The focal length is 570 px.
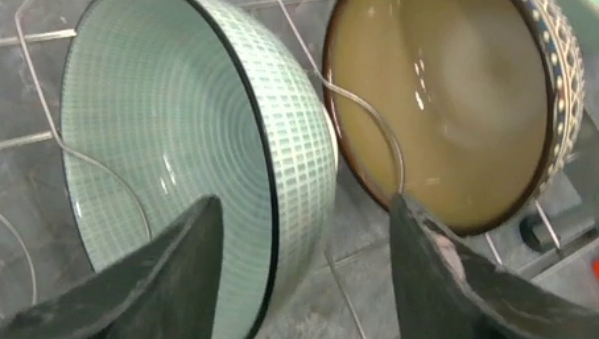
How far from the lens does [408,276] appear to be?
0.111m

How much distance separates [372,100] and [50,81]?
14.6 cm

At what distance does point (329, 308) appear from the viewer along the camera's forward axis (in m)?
0.265

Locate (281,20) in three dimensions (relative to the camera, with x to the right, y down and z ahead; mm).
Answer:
(-10, -85, 322)

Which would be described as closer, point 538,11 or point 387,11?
point 538,11

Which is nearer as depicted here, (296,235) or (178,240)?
(178,240)

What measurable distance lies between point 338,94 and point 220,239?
0.130 meters

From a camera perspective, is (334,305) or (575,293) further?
(575,293)

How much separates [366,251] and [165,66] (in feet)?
0.474

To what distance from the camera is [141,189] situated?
204 millimetres

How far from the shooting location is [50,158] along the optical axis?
9.65 inches

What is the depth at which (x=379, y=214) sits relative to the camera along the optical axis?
0.294 meters

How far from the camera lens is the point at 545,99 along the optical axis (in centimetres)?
17.6

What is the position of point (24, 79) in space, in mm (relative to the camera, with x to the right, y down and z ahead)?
(-123, -40, 254)

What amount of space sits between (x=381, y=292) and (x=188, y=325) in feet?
0.609

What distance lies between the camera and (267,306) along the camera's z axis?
136 mm

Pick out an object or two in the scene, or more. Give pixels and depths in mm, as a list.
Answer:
- pale green bowl (165,145): 198 mm

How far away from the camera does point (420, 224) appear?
11.2 centimetres
